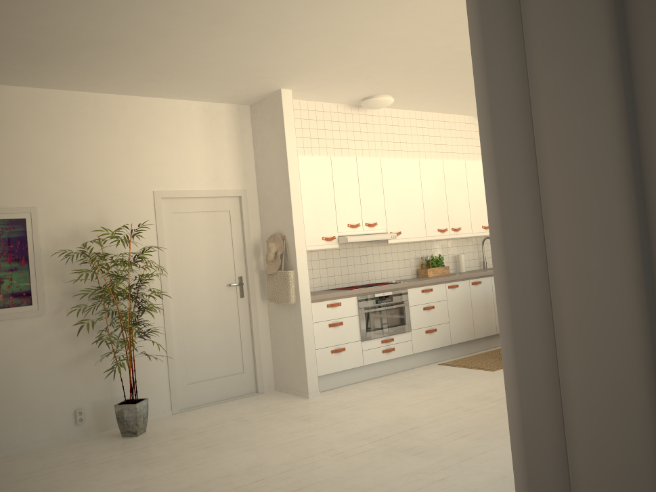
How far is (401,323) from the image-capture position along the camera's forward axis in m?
6.36

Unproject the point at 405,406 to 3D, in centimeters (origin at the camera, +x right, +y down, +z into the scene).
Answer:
(64, 133, 499)

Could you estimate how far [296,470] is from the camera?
12.2ft

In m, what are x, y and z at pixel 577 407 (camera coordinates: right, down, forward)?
(0.21, 0.14, 0.52)

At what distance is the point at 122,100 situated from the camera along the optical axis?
533 centimetres

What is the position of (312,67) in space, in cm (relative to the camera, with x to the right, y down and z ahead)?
(-13, -151, 506)

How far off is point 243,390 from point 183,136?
8.25ft

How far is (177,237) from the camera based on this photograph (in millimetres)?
5595

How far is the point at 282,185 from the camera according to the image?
570cm

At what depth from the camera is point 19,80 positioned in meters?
4.71

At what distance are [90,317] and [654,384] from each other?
203 inches

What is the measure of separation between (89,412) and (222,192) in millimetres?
2292

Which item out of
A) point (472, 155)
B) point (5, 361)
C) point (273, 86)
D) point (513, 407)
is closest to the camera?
point (513, 407)

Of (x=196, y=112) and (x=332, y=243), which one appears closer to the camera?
(x=196, y=112)

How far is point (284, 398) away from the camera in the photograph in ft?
18.6

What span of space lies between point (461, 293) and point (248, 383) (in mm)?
2659

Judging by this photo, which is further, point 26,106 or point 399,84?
point 399,84

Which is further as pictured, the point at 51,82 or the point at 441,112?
the point at 441,112

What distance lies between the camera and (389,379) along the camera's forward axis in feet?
19.9

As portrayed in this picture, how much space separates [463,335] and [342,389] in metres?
1.83

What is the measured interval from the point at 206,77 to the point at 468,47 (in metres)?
2.20

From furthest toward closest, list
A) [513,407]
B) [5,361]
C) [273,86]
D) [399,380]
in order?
[399,380] → [273,86] → [5,361] → [513,407]

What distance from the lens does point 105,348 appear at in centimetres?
511
